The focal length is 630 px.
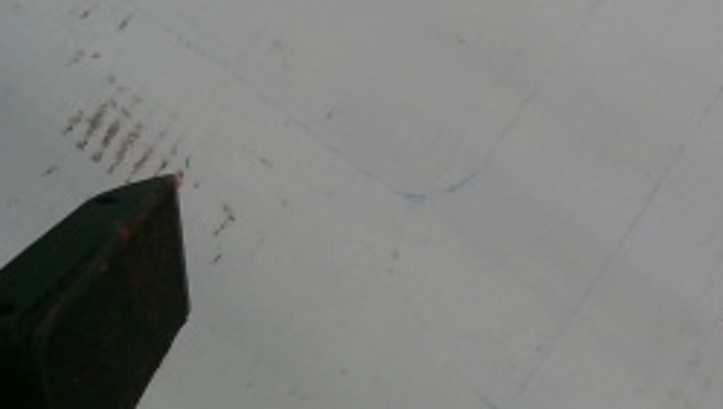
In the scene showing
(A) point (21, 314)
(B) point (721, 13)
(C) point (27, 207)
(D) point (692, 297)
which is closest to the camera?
(A) point (21, 314)

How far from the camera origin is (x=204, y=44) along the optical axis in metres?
0.364

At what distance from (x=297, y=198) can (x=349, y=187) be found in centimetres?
2.9

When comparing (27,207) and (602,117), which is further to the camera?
(27,207)

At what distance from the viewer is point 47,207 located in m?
0.361

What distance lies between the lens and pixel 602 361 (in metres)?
0.309

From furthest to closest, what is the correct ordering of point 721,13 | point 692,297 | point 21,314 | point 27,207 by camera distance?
point 27,207 → point 721,13 → point 692,297 → point 21,314

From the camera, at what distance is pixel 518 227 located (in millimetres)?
324

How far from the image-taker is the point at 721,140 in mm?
317

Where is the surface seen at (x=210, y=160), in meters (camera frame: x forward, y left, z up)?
(0.352, 0.083, 0.025)

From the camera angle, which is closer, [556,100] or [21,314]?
[21,314]

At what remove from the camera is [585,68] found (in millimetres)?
333

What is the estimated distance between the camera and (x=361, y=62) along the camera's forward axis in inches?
13.77

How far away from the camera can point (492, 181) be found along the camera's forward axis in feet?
1.082

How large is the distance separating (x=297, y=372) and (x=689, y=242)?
21.0cm

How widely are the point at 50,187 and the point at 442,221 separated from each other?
0.722 feet

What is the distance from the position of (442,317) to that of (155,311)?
247 millimetres

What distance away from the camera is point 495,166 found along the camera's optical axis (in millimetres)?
331

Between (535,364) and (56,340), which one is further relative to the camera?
(535,364)

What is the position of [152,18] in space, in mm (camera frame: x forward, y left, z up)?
(371, 122, 109)

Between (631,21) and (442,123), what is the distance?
0.119m

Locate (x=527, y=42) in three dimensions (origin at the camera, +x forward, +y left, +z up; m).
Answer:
(0.339, -0.092, 0.090)

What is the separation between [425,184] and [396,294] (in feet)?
0.196
